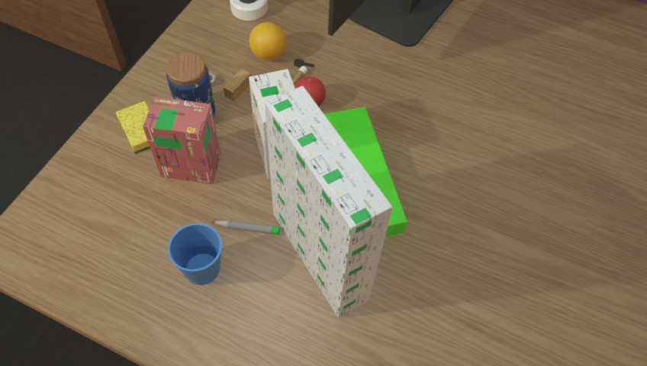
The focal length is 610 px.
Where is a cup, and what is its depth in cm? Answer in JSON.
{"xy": [196, 252], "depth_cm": 99.1}
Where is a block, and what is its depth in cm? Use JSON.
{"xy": [237, 85], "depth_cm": 116.1}
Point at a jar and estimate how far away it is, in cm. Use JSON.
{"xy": [189, 79], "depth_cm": 103.1}
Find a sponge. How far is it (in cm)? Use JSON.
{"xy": [134, 124], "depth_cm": 110.6}
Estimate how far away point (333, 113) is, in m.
1.11
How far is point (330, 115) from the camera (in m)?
1.11
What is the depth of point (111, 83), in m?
2.30
